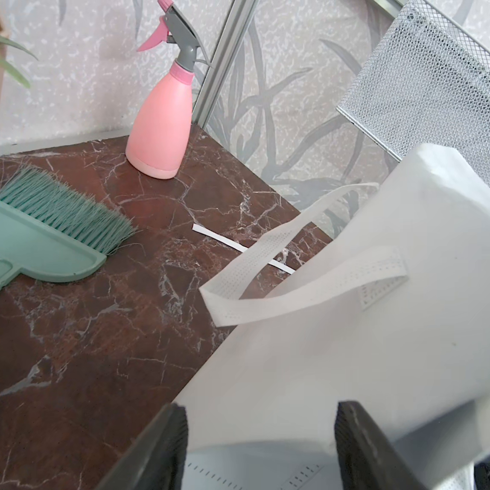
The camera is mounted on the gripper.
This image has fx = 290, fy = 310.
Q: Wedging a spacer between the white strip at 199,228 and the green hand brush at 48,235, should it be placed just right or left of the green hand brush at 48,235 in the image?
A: Right.
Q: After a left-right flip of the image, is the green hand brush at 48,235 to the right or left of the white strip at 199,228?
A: Right.
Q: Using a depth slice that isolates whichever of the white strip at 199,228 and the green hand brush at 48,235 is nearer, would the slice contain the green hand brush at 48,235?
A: Yes.
